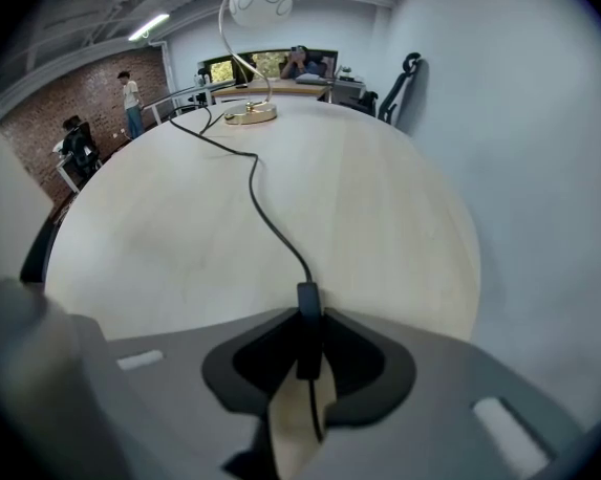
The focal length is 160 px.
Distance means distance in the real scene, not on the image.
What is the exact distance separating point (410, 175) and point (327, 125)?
246 mm

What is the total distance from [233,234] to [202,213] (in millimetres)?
54

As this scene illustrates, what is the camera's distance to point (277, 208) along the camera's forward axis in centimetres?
16.9

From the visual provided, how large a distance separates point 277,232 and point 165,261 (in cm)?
11.6

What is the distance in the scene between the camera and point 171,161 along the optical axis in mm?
238

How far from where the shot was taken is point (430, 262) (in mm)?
132

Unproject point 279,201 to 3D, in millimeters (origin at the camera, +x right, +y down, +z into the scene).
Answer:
(-24, -43, 174)

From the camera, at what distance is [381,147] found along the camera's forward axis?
0.280m

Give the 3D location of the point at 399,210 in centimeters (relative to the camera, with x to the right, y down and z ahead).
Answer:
(12.2, -3.7, 17.3)

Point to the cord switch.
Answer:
(308, 305)

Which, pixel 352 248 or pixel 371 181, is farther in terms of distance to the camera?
pixel 371 181

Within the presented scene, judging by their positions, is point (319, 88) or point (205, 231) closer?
point (205, 231)

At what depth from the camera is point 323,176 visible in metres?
0.204

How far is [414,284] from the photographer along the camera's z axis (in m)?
0.120

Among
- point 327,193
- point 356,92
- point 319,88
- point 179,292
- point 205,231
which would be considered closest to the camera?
point 179,292

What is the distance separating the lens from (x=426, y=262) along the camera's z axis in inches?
5.21

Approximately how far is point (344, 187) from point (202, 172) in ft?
0.692

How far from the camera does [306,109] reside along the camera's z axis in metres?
0.431
